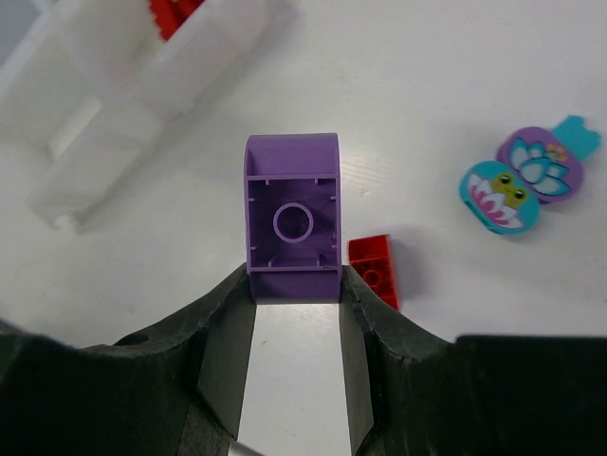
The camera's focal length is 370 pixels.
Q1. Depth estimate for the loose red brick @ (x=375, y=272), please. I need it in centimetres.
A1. 28.3 centimetres

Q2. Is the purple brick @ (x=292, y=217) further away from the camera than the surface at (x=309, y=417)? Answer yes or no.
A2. no

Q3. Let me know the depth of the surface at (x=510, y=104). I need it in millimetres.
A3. 311 millimetres

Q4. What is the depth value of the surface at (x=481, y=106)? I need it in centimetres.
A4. 31.7 centimetres

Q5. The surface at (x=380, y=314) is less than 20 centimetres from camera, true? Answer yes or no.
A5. yes

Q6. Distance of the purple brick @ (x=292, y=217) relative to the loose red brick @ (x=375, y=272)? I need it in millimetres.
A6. 173 millimetres

